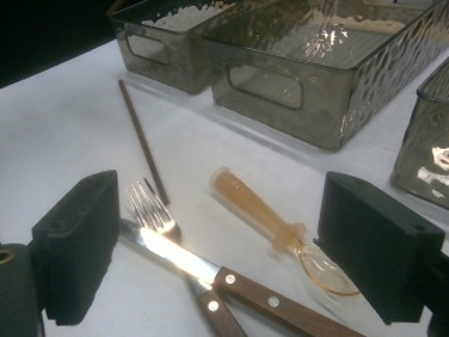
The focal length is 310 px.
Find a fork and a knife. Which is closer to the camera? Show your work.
Fork: at (152, 214), depth: about 24.7 cm
Knife: at (267, 302), depth: about 17.0 cm
Comparison: 17.0 < 24.7
Answer: knife
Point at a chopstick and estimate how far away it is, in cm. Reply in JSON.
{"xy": [121, 82], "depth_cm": 42.5}
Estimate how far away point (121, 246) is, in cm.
22.9
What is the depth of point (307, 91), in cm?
23.8
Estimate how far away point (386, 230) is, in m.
0.071
